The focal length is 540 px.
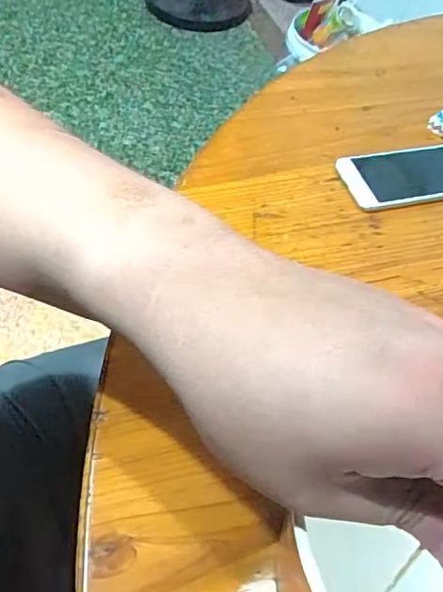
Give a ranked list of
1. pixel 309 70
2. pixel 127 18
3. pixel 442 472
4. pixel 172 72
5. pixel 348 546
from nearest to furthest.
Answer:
pixel 442 472 < pixel 348 546 < pixel 309 70 < pixel 172 72 < pixel 127 18

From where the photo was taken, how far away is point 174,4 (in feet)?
7.018

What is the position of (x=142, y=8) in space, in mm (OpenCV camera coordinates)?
(-314, -1139, 2143)

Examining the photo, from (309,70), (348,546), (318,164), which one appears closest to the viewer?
(348,546)

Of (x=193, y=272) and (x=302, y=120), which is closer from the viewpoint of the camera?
(x=193, y=272)

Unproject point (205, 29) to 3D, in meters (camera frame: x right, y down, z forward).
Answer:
(-0.062, -1.022, 2.080)

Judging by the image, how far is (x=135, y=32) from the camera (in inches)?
77.51

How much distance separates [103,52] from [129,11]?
1.110 ft

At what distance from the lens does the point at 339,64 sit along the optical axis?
60.2 centimetres

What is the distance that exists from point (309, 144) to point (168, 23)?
1.879 metres

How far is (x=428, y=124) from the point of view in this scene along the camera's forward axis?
0.556 meters

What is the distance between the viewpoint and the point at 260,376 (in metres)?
0.162

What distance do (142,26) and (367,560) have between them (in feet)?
7.065

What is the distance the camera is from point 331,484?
0.166 meters

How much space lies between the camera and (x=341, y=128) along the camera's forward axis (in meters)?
0.539

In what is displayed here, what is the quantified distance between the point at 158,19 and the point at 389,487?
225.6 cm

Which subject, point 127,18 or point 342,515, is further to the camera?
point 127,18

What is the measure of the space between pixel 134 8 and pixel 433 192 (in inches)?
79.90

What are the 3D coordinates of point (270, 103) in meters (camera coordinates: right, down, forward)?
(0.050, -0.196, 0.553)

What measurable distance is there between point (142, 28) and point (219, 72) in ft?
1.238

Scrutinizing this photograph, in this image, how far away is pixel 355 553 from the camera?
0.190m

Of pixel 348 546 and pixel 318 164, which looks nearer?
pixel 348 546

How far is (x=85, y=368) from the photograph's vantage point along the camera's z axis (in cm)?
51.4
